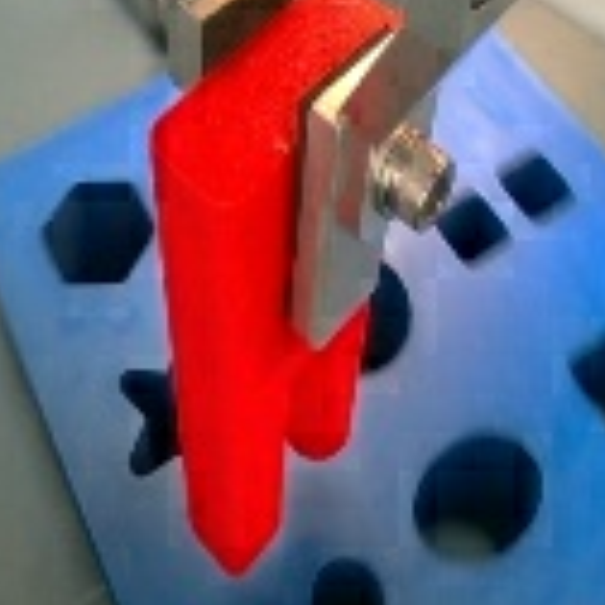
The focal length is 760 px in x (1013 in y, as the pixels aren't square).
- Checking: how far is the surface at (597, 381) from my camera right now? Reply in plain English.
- Maybe 29.7 centimeters.
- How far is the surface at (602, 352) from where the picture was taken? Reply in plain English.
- About 28.3 centimeters from the camera.
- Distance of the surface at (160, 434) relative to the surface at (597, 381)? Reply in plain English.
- Straight line: 16.7 centimeters.
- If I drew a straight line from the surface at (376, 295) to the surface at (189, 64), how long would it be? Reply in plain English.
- approx 17.4 centimeters
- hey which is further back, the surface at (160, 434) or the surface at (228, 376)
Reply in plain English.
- The surface at (160, 434) is further away.
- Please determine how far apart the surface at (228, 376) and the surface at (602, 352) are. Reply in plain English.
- ~18.9 centimeters
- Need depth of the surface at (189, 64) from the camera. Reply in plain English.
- The surface at (189, 64) sits about 13.3 centimeters away.
